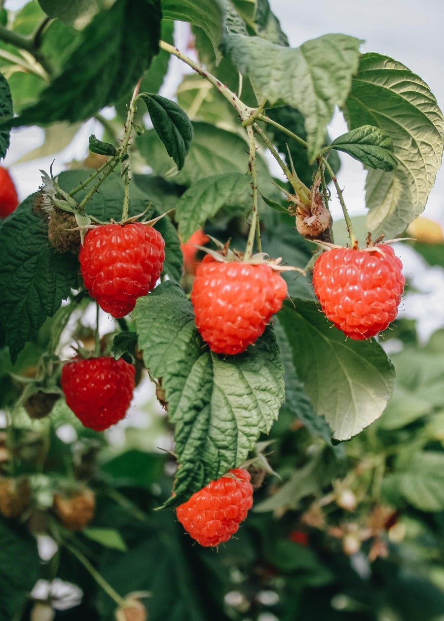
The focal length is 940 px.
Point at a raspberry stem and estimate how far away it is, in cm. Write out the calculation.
Location: (253, 195)
Opposite edges: (246, 260), (250, 124)
Size in pixels = √((250 − 246)² + (260 − 124)²) = 136 px
True size ≈ 3.2 cm
Distance = focal length × true size / size in pixels = 940 × 3.2 / 136 = 22.1 cm
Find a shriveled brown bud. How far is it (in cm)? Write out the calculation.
Location: (63, 231)
Opposite edges: (55, 207), (74, 253)
Size in pixels = √((74 − 55)² + (253 − 207)²) = 50 px
True size ≈ 1.3 cm
Distance = focal length × true size / size in pixels = 940 × 1.3 / 50 = 24.4 cm
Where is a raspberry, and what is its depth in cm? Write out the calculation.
Location: (234, 301)
Opposite edges: (205, 340), (264, 263)
Size in pixels = √((264 − 205)² + (340 − 263)²) = 97 px
True size ≈ 2.2 cm
Distance = focal length × true size / size in pixels = 940 × 2.2 / 97 = 21.3 cm
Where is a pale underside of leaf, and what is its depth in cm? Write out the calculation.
Location: (338, 370)
Opposite edges: (289, 307), (372, 420)
Size in pixels = √((372 − 289)² + (420 − 307)²) = 140 px
True size ≈ 3.9 cm
Distance = focal length × true size / size in pixels = 940 × 3.9 / 140 = 26.2 cm
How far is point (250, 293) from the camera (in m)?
0.216
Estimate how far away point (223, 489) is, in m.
0.239
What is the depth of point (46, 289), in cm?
24.9
